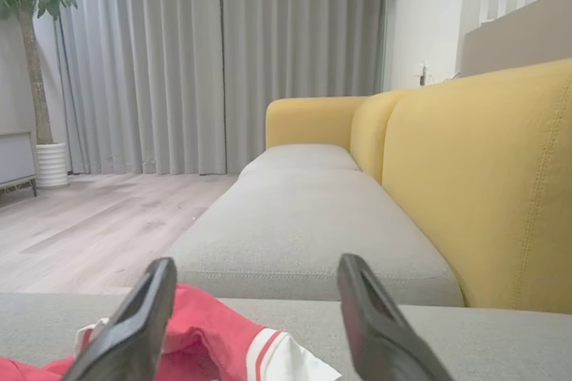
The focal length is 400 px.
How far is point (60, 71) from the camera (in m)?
3.849
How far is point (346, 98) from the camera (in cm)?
289.6
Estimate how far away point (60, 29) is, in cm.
376.8
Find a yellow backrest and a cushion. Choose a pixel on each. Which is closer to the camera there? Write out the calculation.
Yellow backrest: at (571, 162), depth ≈ 52.9 cm
Cushion: at (260, 250), depth ≈ 76.5 cm
Depths: 52.9 < 76.5
Closer to the camera: yellow backrest
